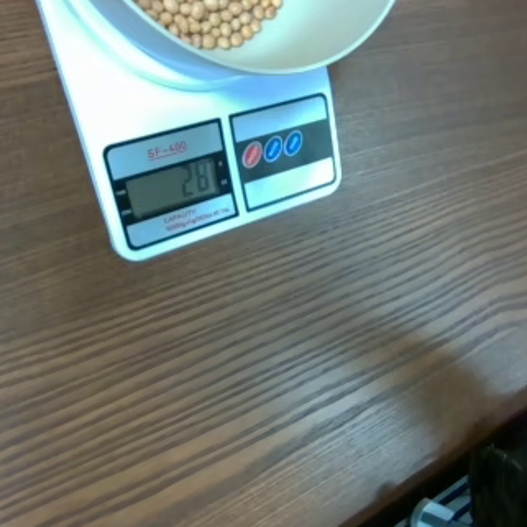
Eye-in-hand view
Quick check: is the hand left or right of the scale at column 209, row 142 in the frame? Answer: right
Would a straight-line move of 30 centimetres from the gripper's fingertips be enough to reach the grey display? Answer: Yep.
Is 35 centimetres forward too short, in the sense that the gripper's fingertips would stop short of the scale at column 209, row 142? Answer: Nope.
